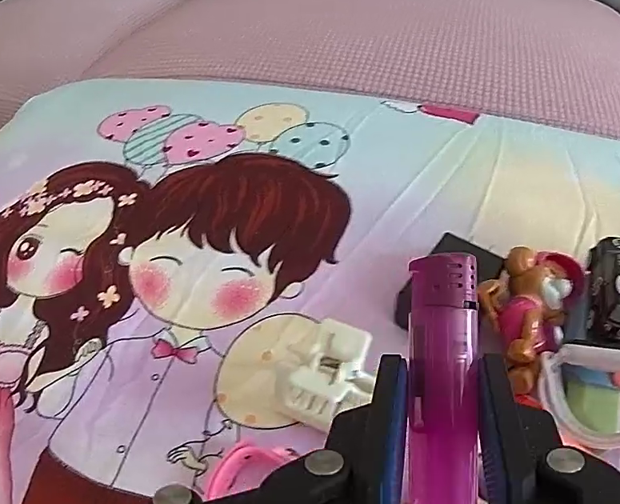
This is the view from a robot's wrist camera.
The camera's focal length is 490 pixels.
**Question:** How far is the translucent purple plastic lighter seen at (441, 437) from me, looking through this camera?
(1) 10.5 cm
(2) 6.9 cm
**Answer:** 1

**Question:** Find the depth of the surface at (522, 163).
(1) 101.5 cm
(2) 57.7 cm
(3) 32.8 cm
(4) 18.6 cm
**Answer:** 3

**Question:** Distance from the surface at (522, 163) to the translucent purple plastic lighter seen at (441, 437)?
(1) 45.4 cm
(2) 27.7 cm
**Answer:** 2

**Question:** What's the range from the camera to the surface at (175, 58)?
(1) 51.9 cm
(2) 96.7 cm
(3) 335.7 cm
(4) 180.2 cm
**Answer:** 1

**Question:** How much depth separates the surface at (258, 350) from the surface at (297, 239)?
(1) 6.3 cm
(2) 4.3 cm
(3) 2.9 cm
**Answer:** 2

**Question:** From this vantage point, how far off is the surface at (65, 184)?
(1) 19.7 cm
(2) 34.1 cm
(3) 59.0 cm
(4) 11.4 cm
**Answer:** 2

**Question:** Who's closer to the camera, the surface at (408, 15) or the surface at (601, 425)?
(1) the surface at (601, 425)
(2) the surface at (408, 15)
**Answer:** 1

